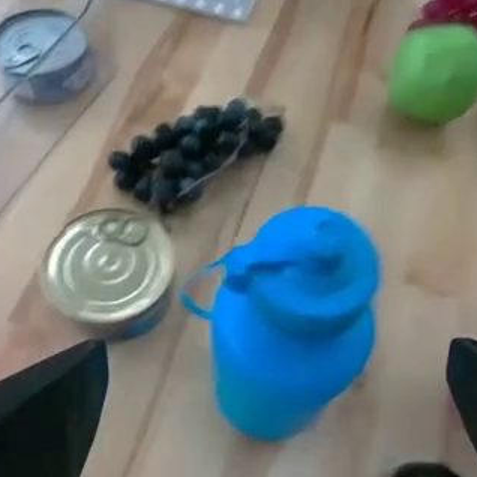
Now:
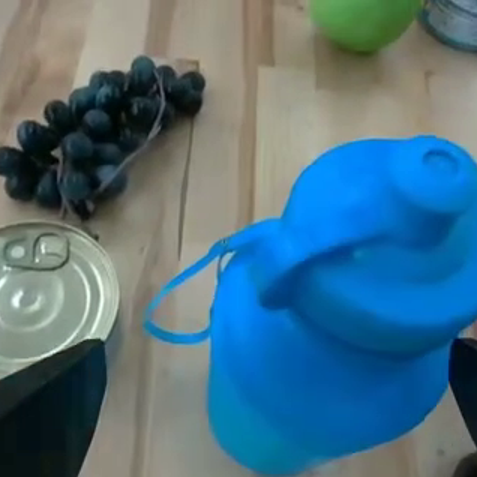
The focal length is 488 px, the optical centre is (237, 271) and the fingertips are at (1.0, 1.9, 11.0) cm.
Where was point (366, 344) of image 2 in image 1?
[289, 327]
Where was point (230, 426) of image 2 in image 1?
[225, 388]
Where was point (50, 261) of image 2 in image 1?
[131, 239]
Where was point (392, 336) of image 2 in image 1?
[301, 323]
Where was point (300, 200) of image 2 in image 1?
[261, 236]
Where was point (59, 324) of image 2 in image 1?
[126, 283]
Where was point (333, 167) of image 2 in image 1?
[283, 220]
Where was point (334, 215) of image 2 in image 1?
[273, 248]
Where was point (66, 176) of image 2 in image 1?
[158, 180]
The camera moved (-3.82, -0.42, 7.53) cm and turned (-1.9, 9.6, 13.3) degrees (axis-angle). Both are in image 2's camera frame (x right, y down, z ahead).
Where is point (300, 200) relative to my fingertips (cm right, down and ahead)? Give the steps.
In image 1: (261, 236)
Lens distortion: small
With the camera's turn undone = (261, 236) rotated by (1.9, -9.6, -13.3) degrees = (169, 224)
Shift in x = 169 - 300 = -131 px
Pixels from centre = 169 - 237 = -68 px
Depth = (focal length · move right - pixels from centre · move ahead) / shift = (488 · (-3.82) - (-68) · 7.53) / (-131) = (-1864.16 - (-512.04)) / (-131) = -1352.12 / (-131) = 10.3 cm
Right of the camera = (x - centre x) · depth / focal length = (300 - 237) · 10.3 / 488 = 1.3 cm
Down from the camera = (y - centre y) · depth / focal length = (200 - 271) · 10.3 / 488 = -1.5 cm
Offset = (right, down, depth) - fingertips = (1.3, -1.5, 10.3) - (1.0, 1.9, 11.0) = (0.3, -3.4, -0.7) cm
Would closing now pinch that exact spot? no
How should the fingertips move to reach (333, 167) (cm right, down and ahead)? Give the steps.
In image 1: (283, 220)
Lens distortion: small
With the camera's turn undone = (283, 220) rotated by (1.9, -9.6, -13.3) degrees = (187, 204)
Shift in x = 187 - 333 = -146 px
Pixels from centre = 187 - 237 = -50 px
Depth = (focal length · move right - pixels from centre · move ahead) / shift = (488 · (-3.82) - (-50) · 7.53) / (-146) = (-1864.16 - (-376.5)) / (-146) = -1487.66 / (-146) = 10.2 cm
Right of the camera = (x - centre x) · depth / focal length = (333 - 237) · 10.2 / 488 = 2.0 cm
Down from the camera = (y - centre y) · depth / focal length = (167 - 271) · 10.2 / 488 = -2.2 cm
Offset = (right, down, depth) - fingertips = (2.0, -2.2, 10.2) - (1.0, 1.9, 11.0) = (1.0, -4.1, -0.8) cm
Would closing now pinch that exact spot? no
